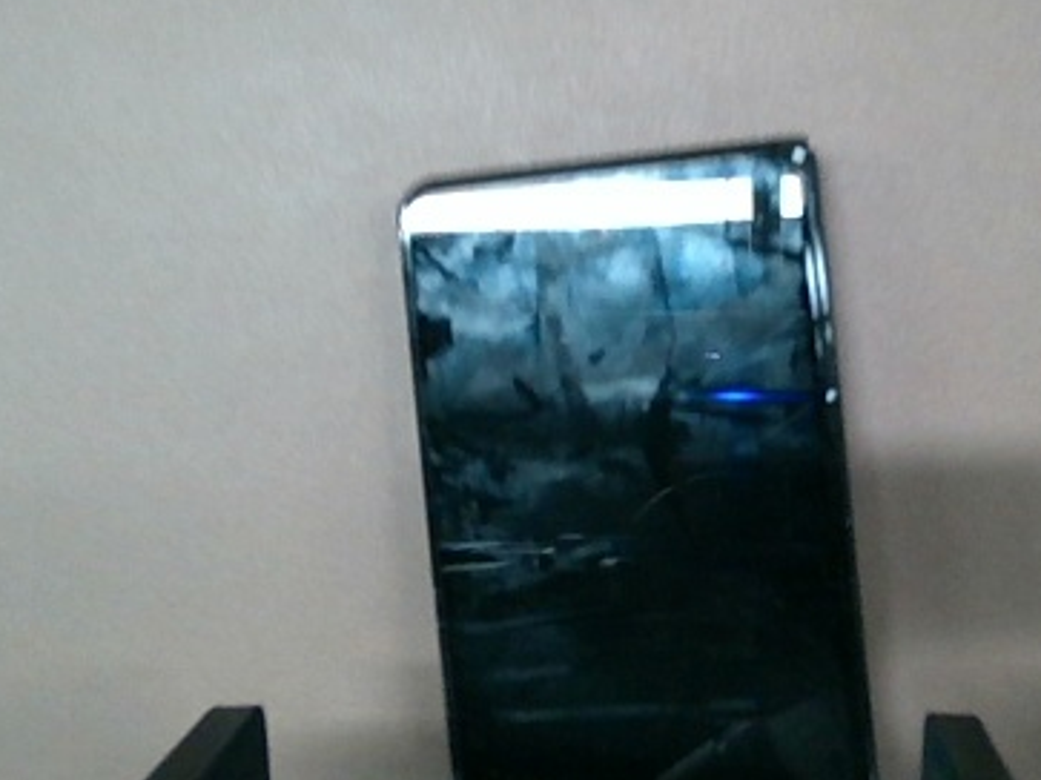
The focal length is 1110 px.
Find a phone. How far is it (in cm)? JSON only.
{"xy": [623, 345], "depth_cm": 19.4}
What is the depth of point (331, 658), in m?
0.206
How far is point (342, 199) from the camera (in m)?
0.205
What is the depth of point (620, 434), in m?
0.194
